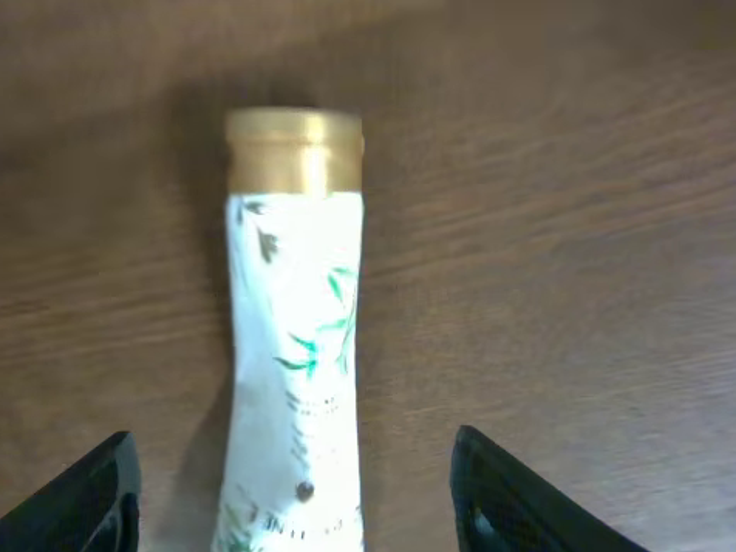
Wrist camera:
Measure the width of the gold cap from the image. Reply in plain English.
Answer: Looks like 1.1 in.
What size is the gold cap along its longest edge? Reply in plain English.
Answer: About 1.8 in.
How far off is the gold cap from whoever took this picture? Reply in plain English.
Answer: Depth: 6.2 in.
